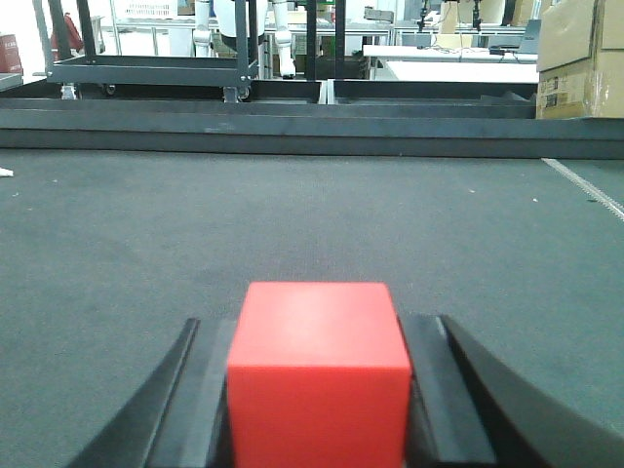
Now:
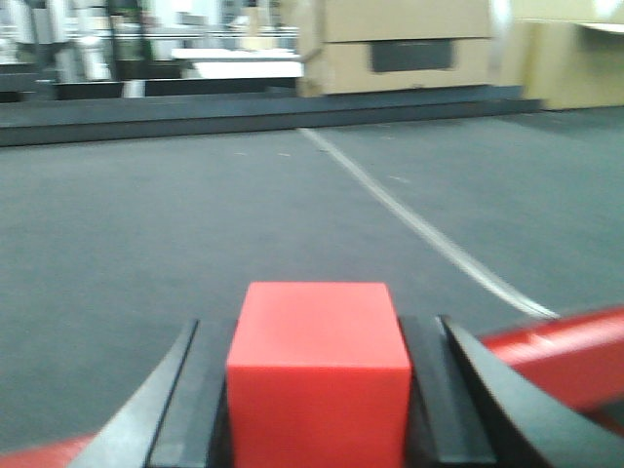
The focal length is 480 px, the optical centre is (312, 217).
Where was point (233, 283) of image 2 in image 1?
hidden
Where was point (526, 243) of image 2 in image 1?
out of view
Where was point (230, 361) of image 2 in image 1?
on the gripper
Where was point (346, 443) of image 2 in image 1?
moved
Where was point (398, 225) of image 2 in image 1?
out of view
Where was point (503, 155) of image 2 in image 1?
out of view
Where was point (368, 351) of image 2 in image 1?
moved
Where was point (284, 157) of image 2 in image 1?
[536, 203]
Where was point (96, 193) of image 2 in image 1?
[308, 231]
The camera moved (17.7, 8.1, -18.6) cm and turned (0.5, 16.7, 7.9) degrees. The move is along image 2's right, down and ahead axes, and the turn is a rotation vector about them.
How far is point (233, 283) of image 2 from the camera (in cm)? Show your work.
Same point in image 1: hidden, so can't triangulate
Estimated depth: about 57.5 cm
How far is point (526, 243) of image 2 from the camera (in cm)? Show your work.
Same point in image 1: out of view, so can't triangulate
Estimated depth: about 66.5 cm
